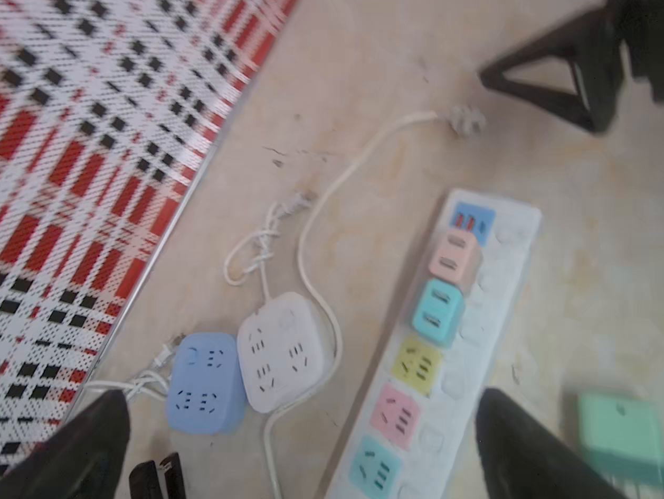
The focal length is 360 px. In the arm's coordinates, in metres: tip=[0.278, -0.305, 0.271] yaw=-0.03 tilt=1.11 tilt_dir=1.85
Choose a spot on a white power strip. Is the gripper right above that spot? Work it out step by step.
White power strip: pixel (387, 485)
Where the gripper would land: (471, 433)
Offset right in the picture ≈ -0.064 m
Offset up in the picture ≈ -0.032 m
Picture right, in the arm's axes = (cos(yaw), sin(yaw)) = (cos(-0.03), sin(-0.03)) = (1.000, -0.030)
Picture up, in the arm's axes = (-sin(yaw), cos(yaw)) = (0.030, 1.000)
Move = offset right · picture right + offset up · picture up = -0.064 · (1.000, -0.030) + (-0.032) · (0.030, 1.000) = (-0.065, -0.030) m
New position = tip + move = (0.278, -0.305) + (-0.065, -0.030) = (0.213, -0.335) m
Length of the move = √((-0.065)² + (-0.030)²) = 0.072 m
Lined up (within 0.02 m)? 0.072 ≥ 0.02, so no
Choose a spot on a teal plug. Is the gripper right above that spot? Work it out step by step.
Teal plug: pixel (440, 305)
Where the gripper would land: (471, 433)
Offset right in the picture ≈ 0.009 m, ignoring height (the point only appears left of the landing spot because of the viewpoint)
Offset up in the picture ≈ 0.075 m
Picture right, in the arm's axes = (cos(yaw), sin(yaw)) = (cos(-0.03), sin(-0.03)) = (1.000, -0.030)
Picture up, in the arm's axes = (-sin(yaw), cos(yaw)) = (0.030, 1.000)
Move = offset right · picture right + offset up · picture up = 0.009 · (1.000, -0.030) + 0.075 · (0.030, 1.000) = (0.011, 0.075) m
New position = tip + move = (0.278, -0.305) + (0.011, 0.075) = (0.289, -0.230) m
Length of the move = √(0.011² + 0.075²) = 0.076 m
Lined up (within 0.02 m)? 0.076 ≥ 0.02, so no
